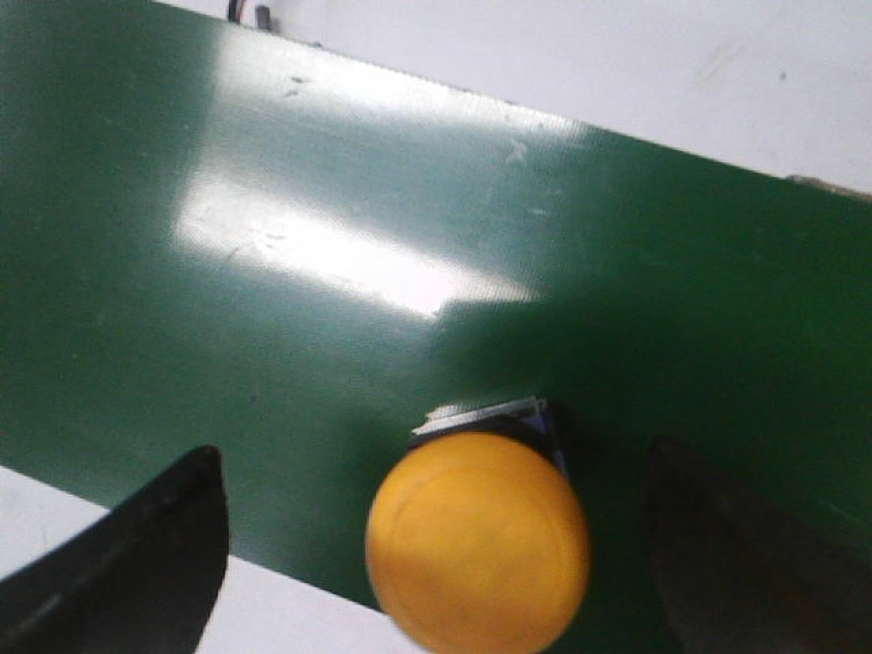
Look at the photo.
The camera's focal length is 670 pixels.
How far is the yellow button from where the fingertips are?
Answer: 1.0 centimetres.
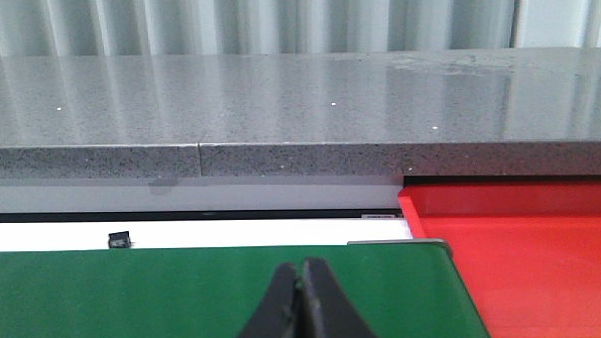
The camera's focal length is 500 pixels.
How far is the green conveyor belt from where the fingertips are?
1) 6.3 centimetres 2) 22.6 centimetres 3) 14.8 centimetres 4) 9.6 centimetres
Answer: 2) 22.6 centimetres
